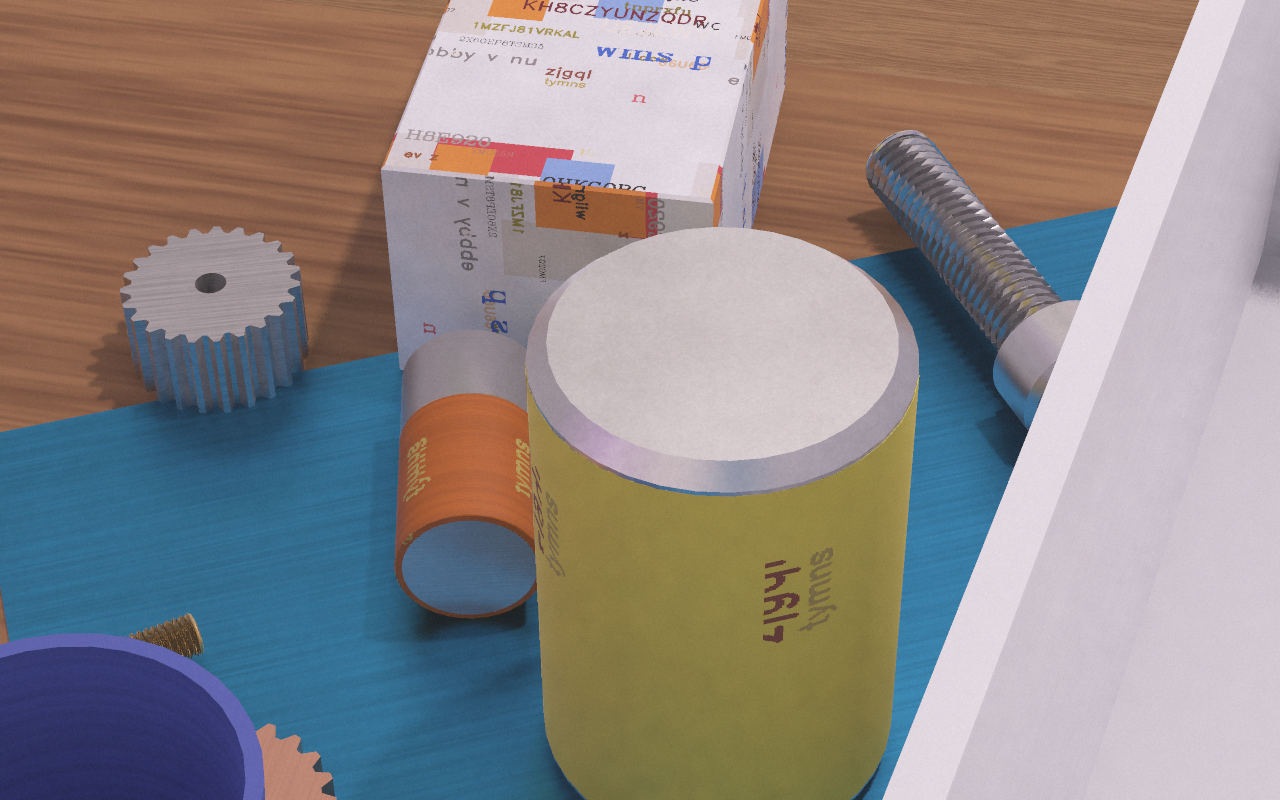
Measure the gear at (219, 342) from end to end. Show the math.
Actual size ~ 4.6 cm
Opposite edges: (202, 234), (231, 410)
Size in the image = sqrt((231 - 202)**2 + (410 - 234)**2) = 178 px
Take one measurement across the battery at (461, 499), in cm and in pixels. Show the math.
Actual size ~ 6.8 cm
Opposite edges: (454, 331), (467, 617)
Size in the image = sqrt((467 - 454)**2 + (617 - 331)**2) = 286 px
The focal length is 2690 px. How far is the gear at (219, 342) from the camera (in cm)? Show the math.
Depth = focal length * actual size / size in the image = 2690 * 4.6 / 178 = 69.5 cm
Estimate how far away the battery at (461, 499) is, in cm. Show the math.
Depth = focal length * actual size / size in the image = 2690 * 6.8 / 286 = 64.0 cm
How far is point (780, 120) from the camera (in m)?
0.74
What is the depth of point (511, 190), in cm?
61.6
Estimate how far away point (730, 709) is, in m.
0.52
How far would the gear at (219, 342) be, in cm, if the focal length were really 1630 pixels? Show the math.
Depth = focal length * actual size / size in the image = 1630 * 4.6 / 178 = 42.1 cm
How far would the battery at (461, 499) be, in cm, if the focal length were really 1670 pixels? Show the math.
Depth = focal length * actual size / size in the image = 1670 * 6.8 / 286 = 39.7 cm
